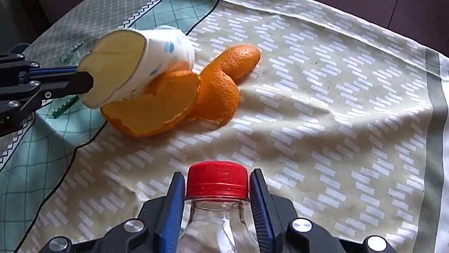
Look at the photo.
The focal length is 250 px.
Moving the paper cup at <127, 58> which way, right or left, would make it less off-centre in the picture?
Right
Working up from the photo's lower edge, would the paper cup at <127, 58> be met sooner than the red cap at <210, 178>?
No
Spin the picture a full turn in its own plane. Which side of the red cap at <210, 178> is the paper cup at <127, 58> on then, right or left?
Left
